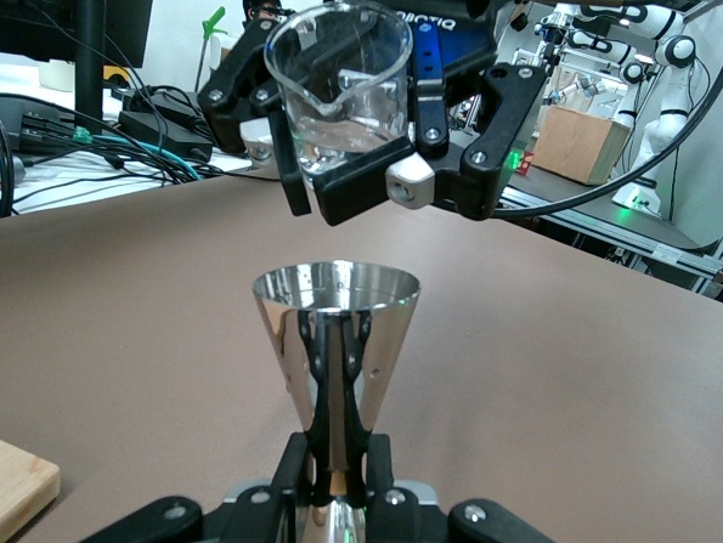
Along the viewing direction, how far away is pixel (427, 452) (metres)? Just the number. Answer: 0.347
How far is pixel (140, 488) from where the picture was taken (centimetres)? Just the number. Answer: 25.7
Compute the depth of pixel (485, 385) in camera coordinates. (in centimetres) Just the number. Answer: 45.4
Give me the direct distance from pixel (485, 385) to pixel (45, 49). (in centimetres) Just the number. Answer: 84.6
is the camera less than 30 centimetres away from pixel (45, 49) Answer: no
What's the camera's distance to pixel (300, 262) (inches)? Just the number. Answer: 23.3
